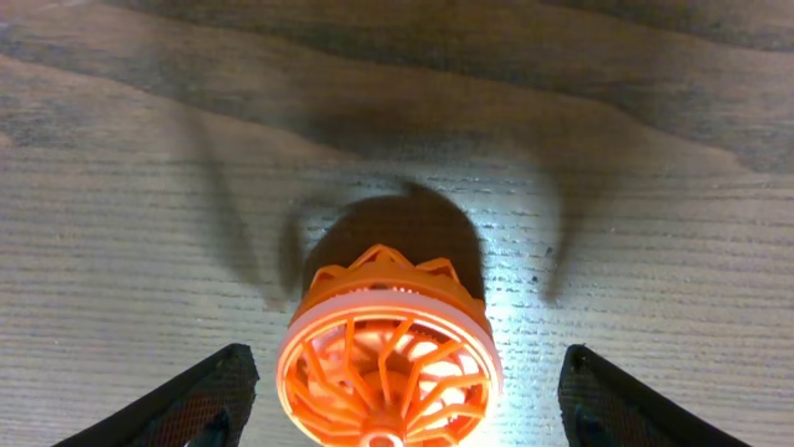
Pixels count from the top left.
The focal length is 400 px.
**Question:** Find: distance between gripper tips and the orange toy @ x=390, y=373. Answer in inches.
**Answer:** 0.5 in.

